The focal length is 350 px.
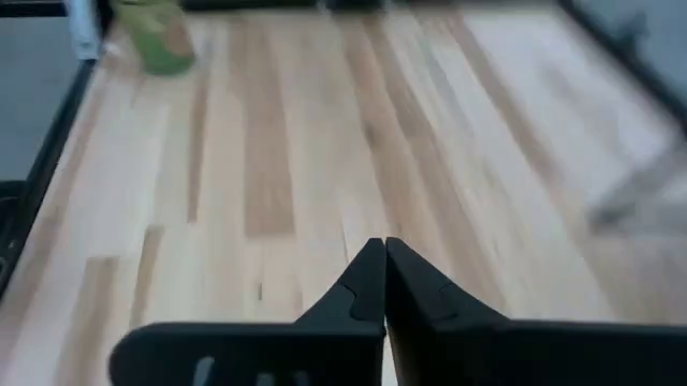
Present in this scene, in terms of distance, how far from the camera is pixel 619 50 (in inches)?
20.27

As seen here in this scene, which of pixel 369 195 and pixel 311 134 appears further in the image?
pixel 311 134

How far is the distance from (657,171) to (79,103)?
0.677 metres

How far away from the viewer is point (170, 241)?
0.312m

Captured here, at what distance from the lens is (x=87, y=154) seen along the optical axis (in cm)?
36.6

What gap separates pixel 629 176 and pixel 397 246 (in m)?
0.417

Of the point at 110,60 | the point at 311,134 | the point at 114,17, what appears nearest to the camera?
the point at 311,134

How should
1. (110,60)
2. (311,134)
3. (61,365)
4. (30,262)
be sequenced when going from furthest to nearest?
1. (110,60)
2. (311,134)
3. (30,262)
4. (61,365)

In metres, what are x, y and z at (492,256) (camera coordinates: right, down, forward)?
(0.132, 0.056, 0.319)

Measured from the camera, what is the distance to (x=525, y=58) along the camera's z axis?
51.0 cm

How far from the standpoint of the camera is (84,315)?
0.271 metres

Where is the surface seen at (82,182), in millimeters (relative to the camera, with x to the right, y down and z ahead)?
(-266, -13, 345)

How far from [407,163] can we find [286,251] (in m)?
0.162

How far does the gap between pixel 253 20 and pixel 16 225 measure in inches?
15.84

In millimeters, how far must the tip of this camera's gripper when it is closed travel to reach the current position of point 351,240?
214

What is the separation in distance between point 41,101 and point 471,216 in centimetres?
51.1

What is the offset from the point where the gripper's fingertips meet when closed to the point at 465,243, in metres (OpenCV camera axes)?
(0.099, 0.027, 0.216)

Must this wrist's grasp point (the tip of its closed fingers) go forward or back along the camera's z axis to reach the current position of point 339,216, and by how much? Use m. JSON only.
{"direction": "forward", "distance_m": 0.228}

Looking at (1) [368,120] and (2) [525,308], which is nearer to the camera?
(2) [525,308]

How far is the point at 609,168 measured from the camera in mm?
390

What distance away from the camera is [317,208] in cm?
34.1

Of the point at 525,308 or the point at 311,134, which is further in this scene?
the point at 311,134

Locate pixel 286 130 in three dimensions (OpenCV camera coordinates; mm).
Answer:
(-71, -75, 401)

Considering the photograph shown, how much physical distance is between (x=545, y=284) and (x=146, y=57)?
0.504m

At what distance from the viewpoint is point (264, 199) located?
344 mm

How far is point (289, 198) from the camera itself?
346mm

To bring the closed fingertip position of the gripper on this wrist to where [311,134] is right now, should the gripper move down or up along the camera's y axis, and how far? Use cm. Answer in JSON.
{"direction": "up", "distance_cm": 8.8}
